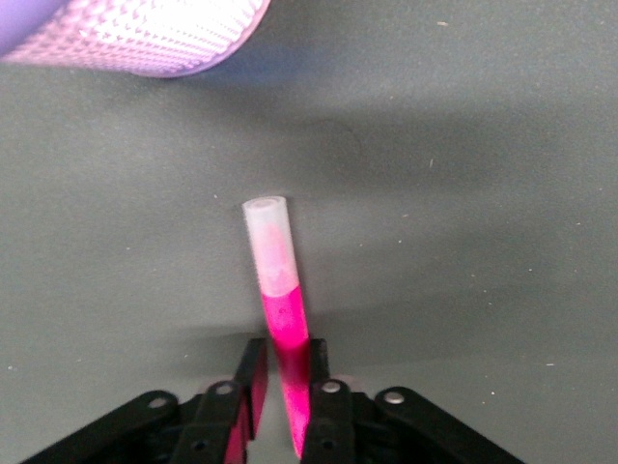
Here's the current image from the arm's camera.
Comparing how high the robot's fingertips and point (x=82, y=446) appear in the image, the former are higher.
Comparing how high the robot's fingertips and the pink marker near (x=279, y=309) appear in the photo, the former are lower.
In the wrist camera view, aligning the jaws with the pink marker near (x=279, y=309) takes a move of 0.2 centimeters left and 3.4 centimeters up.
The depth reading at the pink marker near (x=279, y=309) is 14.8 centimeters.
